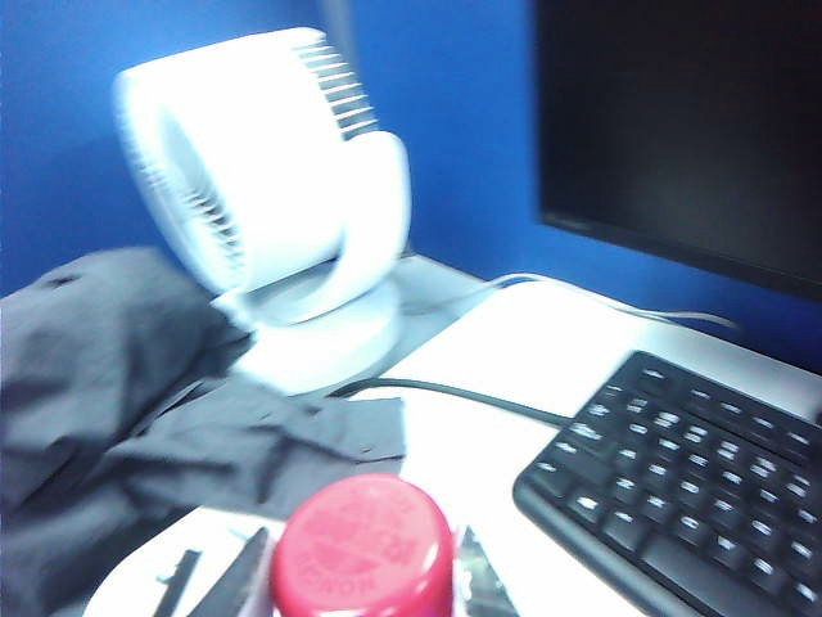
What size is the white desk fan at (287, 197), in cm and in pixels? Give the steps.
Physical size ≈ 29.6 cm
Opposite edges: (206, 46), (376, 363)
Size in the image = √((376 − 206)² + (363 − 46)²) = 360 px
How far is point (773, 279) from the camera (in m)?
0.302
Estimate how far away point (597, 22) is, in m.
0.298
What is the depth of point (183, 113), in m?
0.404
